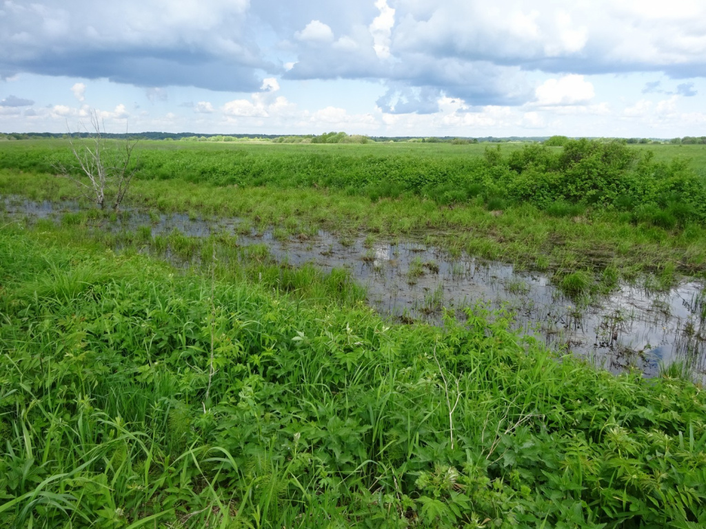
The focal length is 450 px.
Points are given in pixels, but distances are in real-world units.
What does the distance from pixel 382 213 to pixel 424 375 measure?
10.00 metres

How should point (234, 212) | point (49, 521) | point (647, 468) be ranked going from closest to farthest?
point (49, 521) → point (647, 468) → point (234, 212)

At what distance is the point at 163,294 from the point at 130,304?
1.71 feet

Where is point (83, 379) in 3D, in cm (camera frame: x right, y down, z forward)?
(-204, 87, 340)

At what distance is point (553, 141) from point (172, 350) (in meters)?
15.8

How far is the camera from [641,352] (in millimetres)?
5520

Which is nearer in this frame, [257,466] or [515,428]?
[257,466]

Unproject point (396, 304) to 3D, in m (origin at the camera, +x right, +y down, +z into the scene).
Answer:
(0.66, 0.62, 6.89)

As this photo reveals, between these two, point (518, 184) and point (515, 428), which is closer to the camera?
point (515, 428)

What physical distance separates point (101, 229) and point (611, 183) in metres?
14.2

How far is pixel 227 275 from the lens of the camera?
23.9ft

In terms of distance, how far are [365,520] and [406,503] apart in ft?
0.79

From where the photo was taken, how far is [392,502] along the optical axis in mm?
2482

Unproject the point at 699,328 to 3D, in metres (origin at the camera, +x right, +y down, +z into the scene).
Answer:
(4.90, 0.90, 6.33)

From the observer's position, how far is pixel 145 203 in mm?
15461

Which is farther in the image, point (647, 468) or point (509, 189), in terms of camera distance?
point (509, 189)

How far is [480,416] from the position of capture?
3309 millimetres

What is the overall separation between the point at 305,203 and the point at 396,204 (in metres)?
2.96

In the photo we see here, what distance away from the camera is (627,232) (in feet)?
35.6

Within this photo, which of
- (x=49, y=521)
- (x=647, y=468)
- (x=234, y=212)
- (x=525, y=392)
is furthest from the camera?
(x=234, y=212)

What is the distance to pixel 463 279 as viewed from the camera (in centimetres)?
823

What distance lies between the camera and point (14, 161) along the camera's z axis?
24.8 m

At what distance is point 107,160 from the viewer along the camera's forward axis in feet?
71.4
